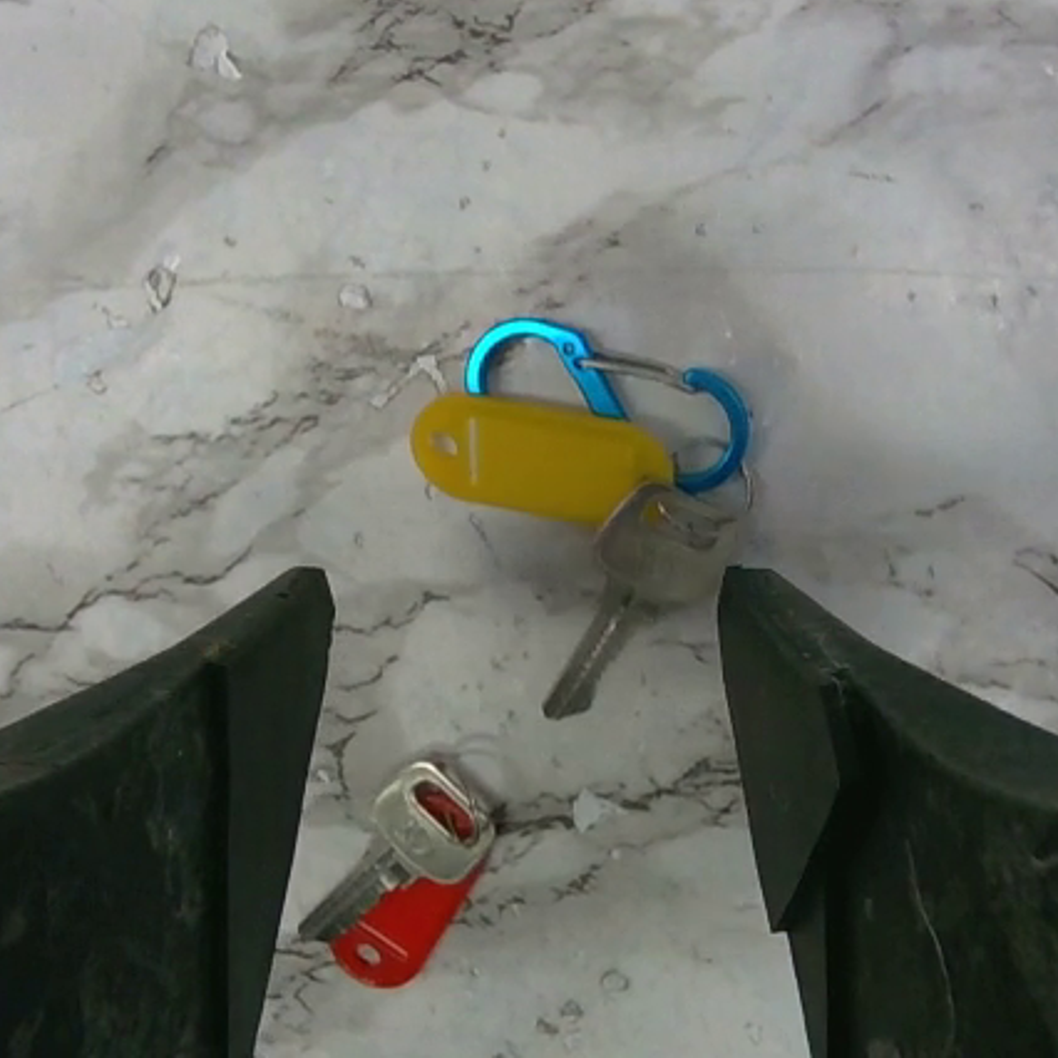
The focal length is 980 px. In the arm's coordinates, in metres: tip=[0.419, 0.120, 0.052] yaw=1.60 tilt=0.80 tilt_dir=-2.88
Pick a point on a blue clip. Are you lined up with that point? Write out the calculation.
Blue clip: pixel (589, 363)
Spot straight below the gripper: (572, 543)
Error right in the picture ≈ 0.004 m
Error up in the picture ≈ 0.033 m
Picture right, in the arm's axes = (cos(yaw), sin(yaw)) = (cos(1.60), sin(1.60)) = (-0.029, 1.000)
Picture up, in the arm's axes = (-sin(yaw), cos(yaw)) = (-1.000, -0.029)
Move = error right × picture right + error up × picture up = 0.004 × (-0.029, 1.000) + 0.033 × (-1.000, -0.029) = (-0.033, 0.003) m
Goal = tip + move = (0.419, 0.120) + (-0.033, 0.003) = (0.386, 0.123) m
Distance to move = √((-0.033)² + 0.003²) = 0.033 m
Lined up (within 0.02 m)? 0.033 ≥ 0.02, so no
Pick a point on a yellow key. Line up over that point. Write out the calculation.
Yellow key: pixel (522, 455)
Spot straight below the gripper: (572, 543)
Error right in the picture ≈ -0.008 m
Error up in the picture ≈ 0.017 m
Picture right, in the arm's axes = (cos(yaw), sin(yaw)) = (cos(1.60), sin(1.60)) = (-0.029, 1.000)
Picture up, in the arm's axes = (-sin(yaw), cos(yaw)) = (-1.000, -0.029)
Move = error right × picture right + error up × picture up = -0.008 × (-0.029, 1.000) + 0.017 × (-1.000, -0.029) = (-0.017, -0.008) m
Goal = tip + move = (0.419, 0.120) + (-0.017, -0.008) = (0.402, 0.112) m
Distance to move = √((-0.017)² + (-0.008)²) = 0.019 m
Lined up before the move (within 0.02 m)? 0.019 < 0.02, so yes
